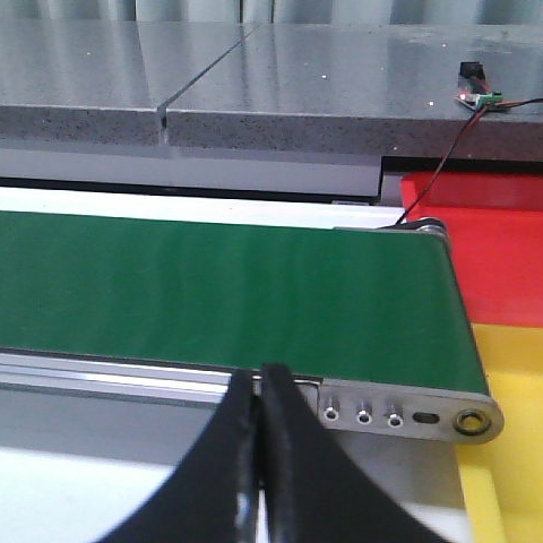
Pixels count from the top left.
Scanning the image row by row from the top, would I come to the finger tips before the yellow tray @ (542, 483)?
yes
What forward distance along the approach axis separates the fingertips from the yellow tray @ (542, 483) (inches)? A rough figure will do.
5 inches
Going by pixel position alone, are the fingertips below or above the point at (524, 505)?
above
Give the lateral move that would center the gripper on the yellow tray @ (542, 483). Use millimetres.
141 millimetres to the right
